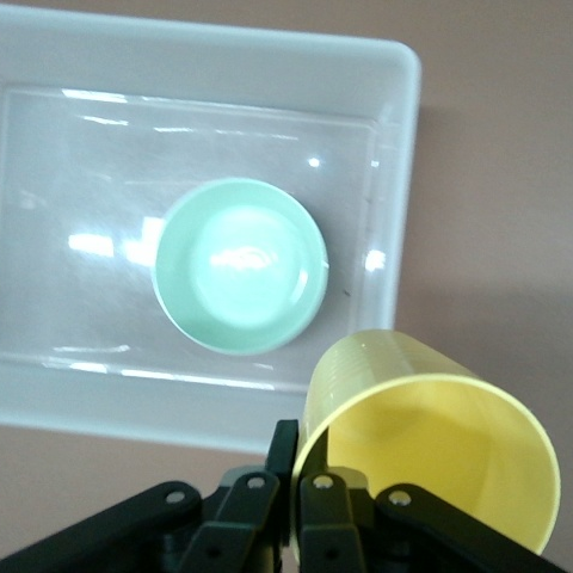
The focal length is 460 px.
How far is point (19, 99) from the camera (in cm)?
35.5
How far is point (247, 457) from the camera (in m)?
0.369
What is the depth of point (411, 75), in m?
0.257
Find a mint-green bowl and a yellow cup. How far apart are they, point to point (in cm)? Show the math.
Mint-green bowl: pixel (242, 259), depth ≈ 36.0 cm
Yellow cup: pixel (406, 417), depth ≈ 20.6 cm
Difference in the image plane ≈ 13.0 cm
Depth difference = 36.0 - 20.6 = 15.4 cm
Total distance = √(difference in the image plane² + depth difference²) = √(13.0² + 15.4²) = 20.2 cm
